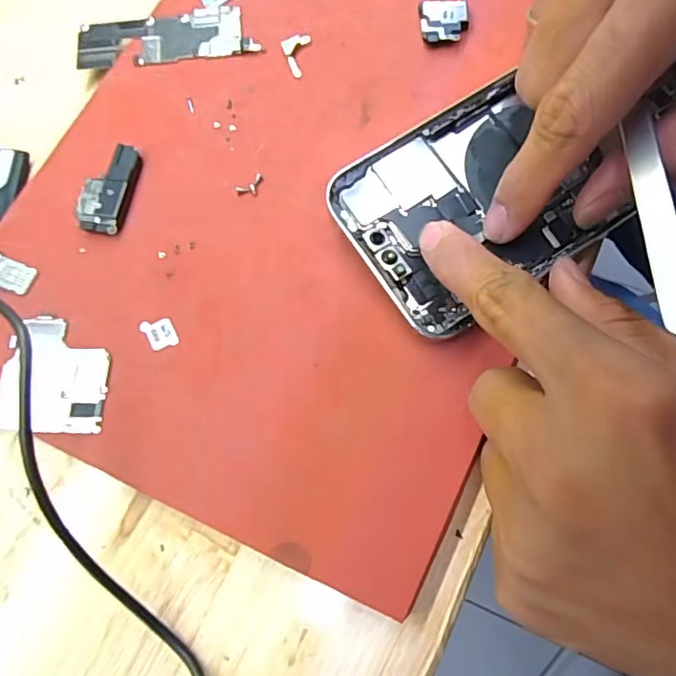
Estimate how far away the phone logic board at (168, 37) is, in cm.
22.4
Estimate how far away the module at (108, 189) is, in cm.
20.3
